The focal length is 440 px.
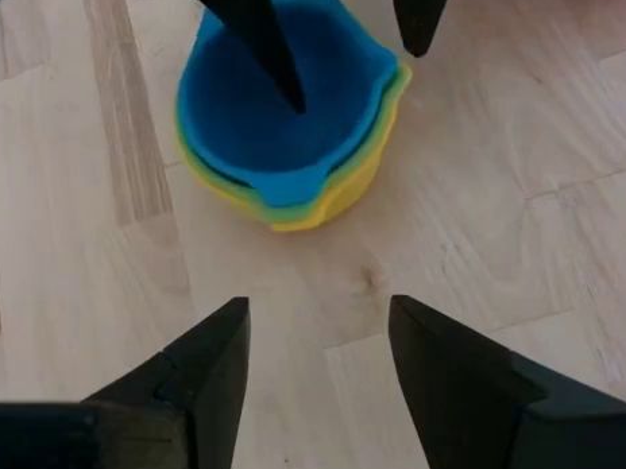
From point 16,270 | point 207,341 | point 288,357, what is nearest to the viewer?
point 207,341

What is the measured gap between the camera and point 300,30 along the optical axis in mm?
149

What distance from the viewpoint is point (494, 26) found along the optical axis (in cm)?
19.3

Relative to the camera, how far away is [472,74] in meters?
0.189

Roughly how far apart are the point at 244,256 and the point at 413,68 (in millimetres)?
109

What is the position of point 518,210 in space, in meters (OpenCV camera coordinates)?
(0.079, -0.009, 0.176)

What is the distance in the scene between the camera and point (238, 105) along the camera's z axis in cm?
15.2

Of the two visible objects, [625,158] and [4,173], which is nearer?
[625,158]

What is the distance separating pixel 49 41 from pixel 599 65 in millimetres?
258

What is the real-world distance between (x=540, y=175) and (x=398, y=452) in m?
0.118

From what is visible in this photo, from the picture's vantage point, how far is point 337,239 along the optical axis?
0.180 metres

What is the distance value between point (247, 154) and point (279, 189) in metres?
0.019

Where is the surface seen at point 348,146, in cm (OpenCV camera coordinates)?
(1.1, -2.8, 13.9)

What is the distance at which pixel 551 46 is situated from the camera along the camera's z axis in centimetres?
18.8

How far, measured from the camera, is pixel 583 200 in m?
0.174

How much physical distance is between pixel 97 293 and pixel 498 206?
17.2 centimetres

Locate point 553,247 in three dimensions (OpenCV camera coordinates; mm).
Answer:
(90, 5, 171)

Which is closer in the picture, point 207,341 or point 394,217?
point 207,341

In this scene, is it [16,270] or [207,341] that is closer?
[207,341]

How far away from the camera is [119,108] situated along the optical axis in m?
0.205

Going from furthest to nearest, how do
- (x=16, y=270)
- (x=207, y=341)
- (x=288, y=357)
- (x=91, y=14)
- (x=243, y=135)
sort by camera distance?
(x=91, y=14) > (x=16, y=270) > (x=288, y=357) > (x=243, y=135) > (x=207, y=341)

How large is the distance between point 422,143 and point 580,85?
0.065 metres

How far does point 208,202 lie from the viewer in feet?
0.622
